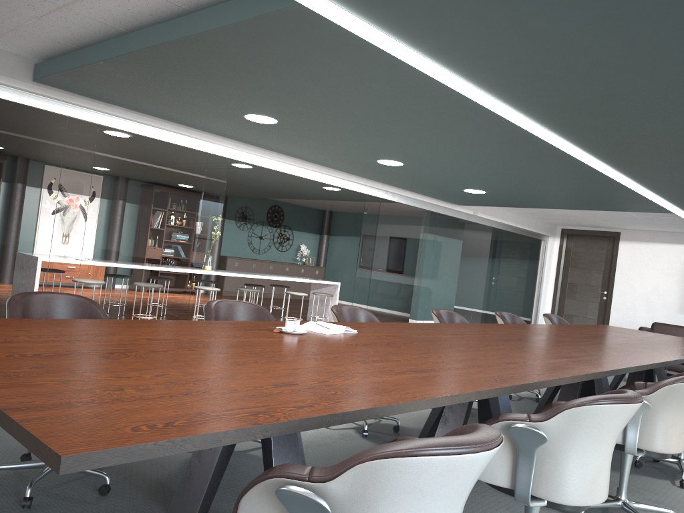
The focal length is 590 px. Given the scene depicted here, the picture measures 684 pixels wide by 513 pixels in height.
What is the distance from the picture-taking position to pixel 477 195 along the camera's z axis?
23.2ft

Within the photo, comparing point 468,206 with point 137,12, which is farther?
point 468,206

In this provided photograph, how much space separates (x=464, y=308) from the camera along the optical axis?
8979 mm

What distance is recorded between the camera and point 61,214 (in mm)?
4501

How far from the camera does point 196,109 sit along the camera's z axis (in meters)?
4.38

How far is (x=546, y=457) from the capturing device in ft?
6.12

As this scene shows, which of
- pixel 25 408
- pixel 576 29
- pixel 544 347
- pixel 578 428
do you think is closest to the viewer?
pixel 25 408

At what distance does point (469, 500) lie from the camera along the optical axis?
284 cm

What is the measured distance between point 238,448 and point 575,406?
193cm

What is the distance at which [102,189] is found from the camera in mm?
4718

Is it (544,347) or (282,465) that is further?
(544,347)

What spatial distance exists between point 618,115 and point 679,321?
7628mm

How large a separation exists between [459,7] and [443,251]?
21.0ft

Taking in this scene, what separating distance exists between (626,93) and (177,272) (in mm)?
3856

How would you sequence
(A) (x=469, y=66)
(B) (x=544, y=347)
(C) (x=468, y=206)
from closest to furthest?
1. (A) (x=469, y=66)
2. (B) (x=544, y=347)
3. (C) (x=468, y=206)

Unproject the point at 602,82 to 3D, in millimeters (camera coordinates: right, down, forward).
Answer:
(1202, -804, 2736)

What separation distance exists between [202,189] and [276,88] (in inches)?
82.2

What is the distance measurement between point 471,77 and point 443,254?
5655 mm

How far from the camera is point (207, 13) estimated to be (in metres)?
2.74

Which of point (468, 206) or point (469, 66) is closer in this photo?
point (469, 66)

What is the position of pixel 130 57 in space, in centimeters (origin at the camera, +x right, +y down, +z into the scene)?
(-117, -111, 328)

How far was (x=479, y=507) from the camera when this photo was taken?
2767 millimetres

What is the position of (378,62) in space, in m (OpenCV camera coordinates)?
(0.18, -0.93, 2.85)
